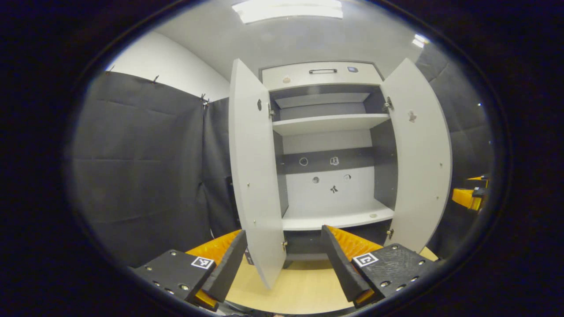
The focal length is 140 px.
The dark handle at 322,71 lies at roughly 49.2 centimeters from the camera.
The point at 172,135 lies at roughly 83.7 centimeters from the camera.
The point at 390,183 is at a depth of 49.9 centimeters.
The z-distance from the camera to the point at 266,80 is 54.8 centimeters.
